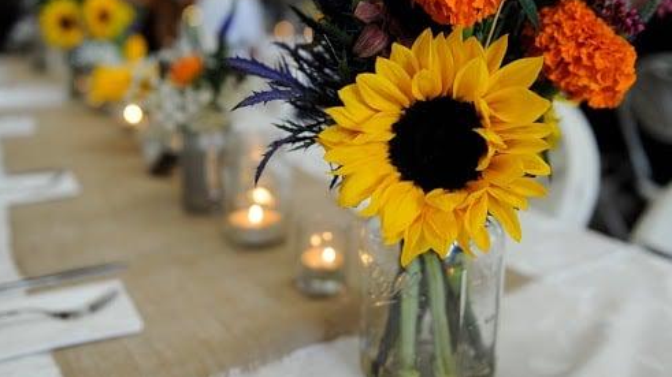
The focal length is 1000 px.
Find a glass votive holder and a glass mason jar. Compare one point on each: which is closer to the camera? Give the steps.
Glass votive holder: pixel (255, 198), depth ≈ 112.1 cm
Glass mason jar: pixel (430, 324), depth ≈ 80.2 cm
Compare the depths: 80.2 < 112.1
Answer: glass mason jar
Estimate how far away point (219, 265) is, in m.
1.033
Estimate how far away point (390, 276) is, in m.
0.817
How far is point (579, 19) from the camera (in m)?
0.742
